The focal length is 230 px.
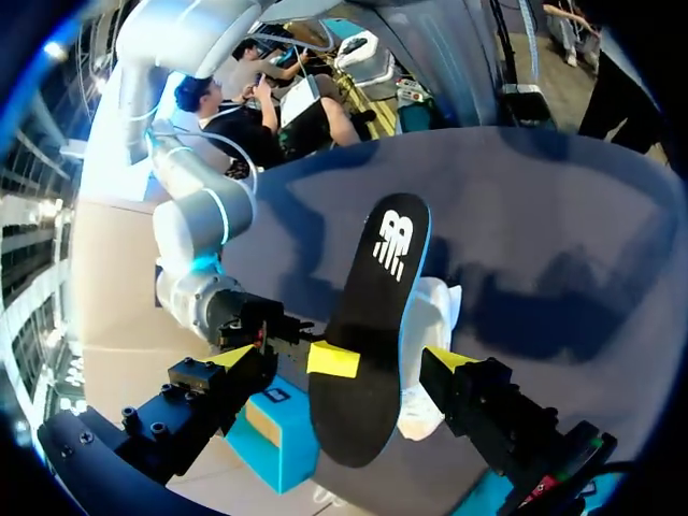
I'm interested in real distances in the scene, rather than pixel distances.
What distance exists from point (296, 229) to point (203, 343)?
238.9 centimetres

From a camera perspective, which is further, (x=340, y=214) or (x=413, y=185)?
(x=340, y=214)

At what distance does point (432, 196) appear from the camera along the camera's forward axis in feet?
1.26

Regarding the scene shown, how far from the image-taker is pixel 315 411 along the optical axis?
0.18m

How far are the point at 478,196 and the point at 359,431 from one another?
38.5 cm

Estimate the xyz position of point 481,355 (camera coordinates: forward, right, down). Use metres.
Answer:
(0.299, 0.227, 0.150)

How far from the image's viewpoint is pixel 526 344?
10.03 inches

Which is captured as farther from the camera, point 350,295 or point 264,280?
point 264,280

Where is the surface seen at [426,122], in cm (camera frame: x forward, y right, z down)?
(85.3, 39.0, -65.4)

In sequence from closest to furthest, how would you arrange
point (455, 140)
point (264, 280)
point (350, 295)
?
1. point (350, 295)
2. point (455, 140)
3. point (264, 280)

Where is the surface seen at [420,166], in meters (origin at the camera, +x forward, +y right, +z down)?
(0.403, 0.156, -0.193)

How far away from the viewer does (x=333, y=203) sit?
1.735 feet

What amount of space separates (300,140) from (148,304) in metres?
2.06

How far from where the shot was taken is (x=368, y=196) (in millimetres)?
471

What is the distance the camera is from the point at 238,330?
182 mm

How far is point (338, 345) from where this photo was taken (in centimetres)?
18.5

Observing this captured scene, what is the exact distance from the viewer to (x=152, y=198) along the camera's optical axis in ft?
4.55

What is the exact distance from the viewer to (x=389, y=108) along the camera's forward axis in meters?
1.34

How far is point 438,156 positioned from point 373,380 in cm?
40.7

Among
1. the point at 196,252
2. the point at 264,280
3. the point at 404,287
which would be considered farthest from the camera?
the point at 264,280

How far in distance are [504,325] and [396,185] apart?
0.33 metres

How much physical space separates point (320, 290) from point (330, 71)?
8.052 ft

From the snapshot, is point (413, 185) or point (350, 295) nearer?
point (350, 295)
